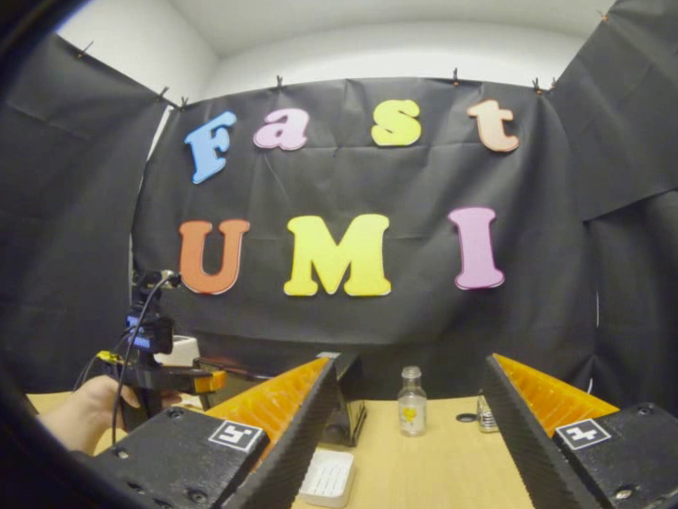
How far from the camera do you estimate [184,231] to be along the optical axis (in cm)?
103.5

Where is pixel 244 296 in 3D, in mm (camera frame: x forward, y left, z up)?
(997, 339, -166)

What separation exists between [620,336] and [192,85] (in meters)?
2.625

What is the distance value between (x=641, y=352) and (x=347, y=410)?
2.494ft

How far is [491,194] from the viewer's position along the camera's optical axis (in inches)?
33.42

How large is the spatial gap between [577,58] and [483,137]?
0.572 m

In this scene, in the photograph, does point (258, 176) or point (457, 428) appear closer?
point (457, 428)

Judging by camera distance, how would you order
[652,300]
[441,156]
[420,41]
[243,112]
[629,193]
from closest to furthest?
[652,300], [629,193], [441,156], [243,112], [420,41]

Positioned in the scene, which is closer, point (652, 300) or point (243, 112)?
point (652, 300)

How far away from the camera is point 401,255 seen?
2.959 ft

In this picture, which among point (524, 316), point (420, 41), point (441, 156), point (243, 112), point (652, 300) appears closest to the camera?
point (652, 300)

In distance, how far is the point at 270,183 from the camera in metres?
1.038

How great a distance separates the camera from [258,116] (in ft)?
3.573

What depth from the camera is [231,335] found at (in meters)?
0.979

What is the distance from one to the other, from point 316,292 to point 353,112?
30.02 inches

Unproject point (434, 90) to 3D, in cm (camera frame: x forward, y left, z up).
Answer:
(96.8, -34.3, 74.5)

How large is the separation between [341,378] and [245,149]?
98.9 centimetres

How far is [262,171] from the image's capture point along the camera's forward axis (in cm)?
105.3

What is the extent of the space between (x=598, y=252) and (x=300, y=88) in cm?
135.5

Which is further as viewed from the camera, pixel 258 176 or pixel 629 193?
pixel 258 176

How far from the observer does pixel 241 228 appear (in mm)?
1031

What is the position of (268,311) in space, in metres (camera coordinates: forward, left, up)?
(0.972, 0.247, -0.216)

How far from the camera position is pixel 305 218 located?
38.91 inches
